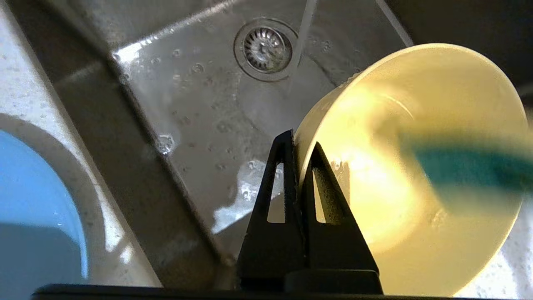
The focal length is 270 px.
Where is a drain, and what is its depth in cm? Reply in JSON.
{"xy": [265, 38], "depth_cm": 45.8}
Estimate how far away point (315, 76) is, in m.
0.457
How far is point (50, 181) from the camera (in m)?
0.177
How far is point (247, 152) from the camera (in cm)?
42.4
